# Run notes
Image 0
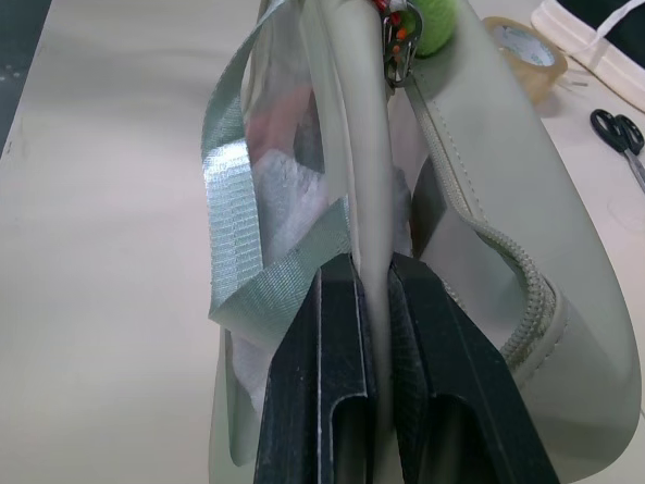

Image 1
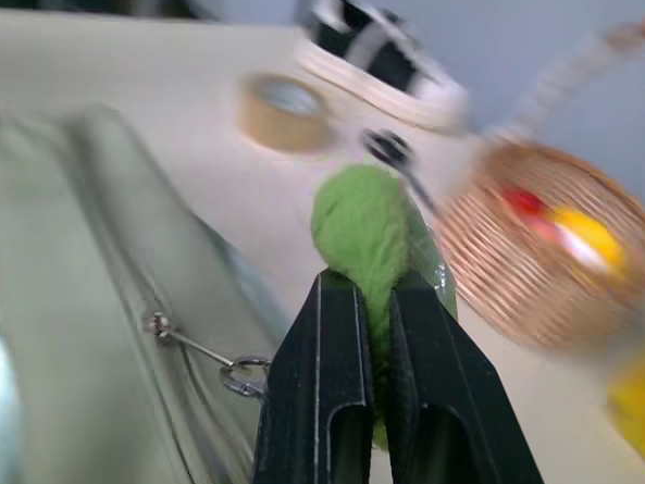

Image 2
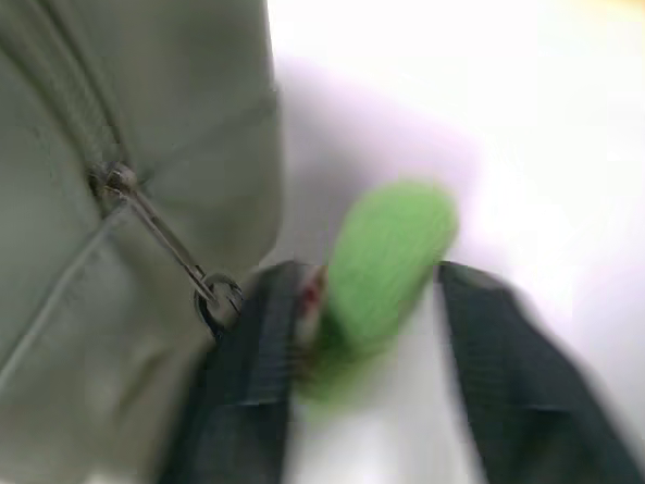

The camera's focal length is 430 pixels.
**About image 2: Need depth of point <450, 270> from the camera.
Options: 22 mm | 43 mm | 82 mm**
82 mm

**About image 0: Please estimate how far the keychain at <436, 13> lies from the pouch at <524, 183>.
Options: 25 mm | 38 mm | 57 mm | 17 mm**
57 mm

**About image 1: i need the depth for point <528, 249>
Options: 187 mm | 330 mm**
330 mm

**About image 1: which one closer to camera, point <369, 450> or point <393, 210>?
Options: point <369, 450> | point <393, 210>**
point <369, 450>

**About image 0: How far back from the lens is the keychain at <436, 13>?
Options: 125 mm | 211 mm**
125 mm

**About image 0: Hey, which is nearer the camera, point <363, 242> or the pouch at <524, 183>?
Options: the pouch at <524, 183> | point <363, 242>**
point <363, 242>

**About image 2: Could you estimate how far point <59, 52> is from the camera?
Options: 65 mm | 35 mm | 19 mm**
65 mm

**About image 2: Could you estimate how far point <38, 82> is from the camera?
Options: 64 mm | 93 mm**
64 mm

